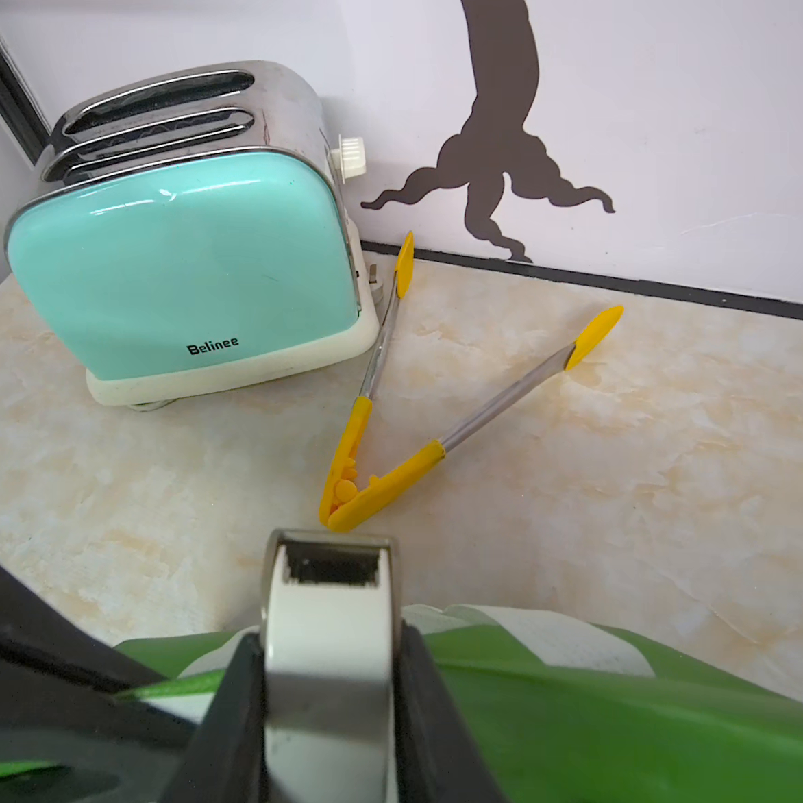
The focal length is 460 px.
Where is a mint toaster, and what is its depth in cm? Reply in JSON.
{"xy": [186, 252], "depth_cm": 32.9}
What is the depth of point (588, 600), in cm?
30.8
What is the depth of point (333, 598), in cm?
8.6
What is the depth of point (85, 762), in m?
0.097
